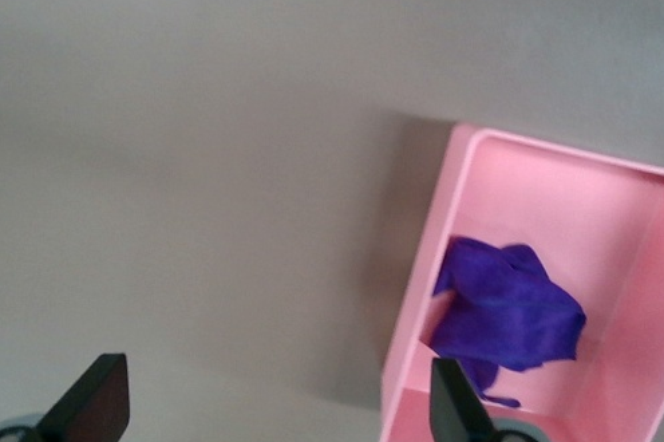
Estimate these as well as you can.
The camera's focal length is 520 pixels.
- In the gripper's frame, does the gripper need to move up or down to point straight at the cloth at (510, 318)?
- Move the gripper down.
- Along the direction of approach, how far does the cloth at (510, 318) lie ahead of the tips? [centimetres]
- That'd be 34 centimetres.
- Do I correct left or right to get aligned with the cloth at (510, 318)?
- That's right.
